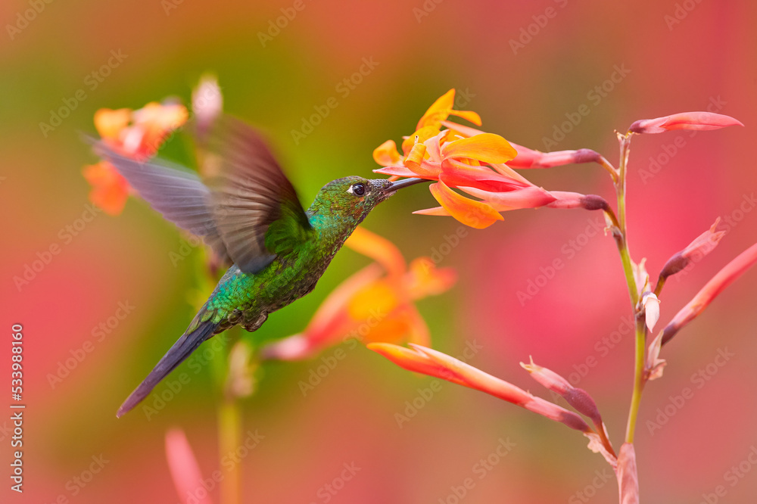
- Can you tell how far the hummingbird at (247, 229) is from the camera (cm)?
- About 29.2cm
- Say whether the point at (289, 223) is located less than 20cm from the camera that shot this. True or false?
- False
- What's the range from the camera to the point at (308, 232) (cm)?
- About 30.7cm
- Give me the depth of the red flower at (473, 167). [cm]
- About 27.9cm
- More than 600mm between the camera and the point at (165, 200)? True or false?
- False
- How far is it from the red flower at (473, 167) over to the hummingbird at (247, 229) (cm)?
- About 7.2cm
